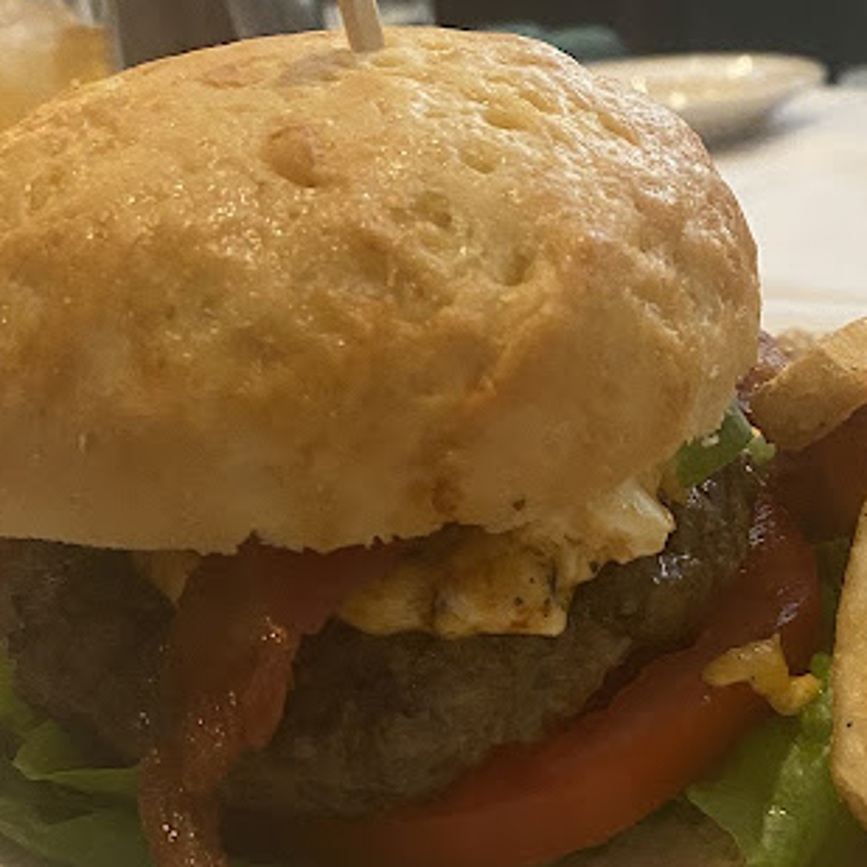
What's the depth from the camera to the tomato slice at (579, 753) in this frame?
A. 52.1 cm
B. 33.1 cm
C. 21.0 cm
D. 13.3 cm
B.
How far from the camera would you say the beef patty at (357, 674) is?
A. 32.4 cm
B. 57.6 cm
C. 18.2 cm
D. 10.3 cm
A.
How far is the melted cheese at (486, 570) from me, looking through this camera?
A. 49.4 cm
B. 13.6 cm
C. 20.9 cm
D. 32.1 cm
D.
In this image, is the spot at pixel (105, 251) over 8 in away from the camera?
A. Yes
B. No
A.
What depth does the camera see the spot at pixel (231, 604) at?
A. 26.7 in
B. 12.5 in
B.
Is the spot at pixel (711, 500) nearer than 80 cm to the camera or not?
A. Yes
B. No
A.
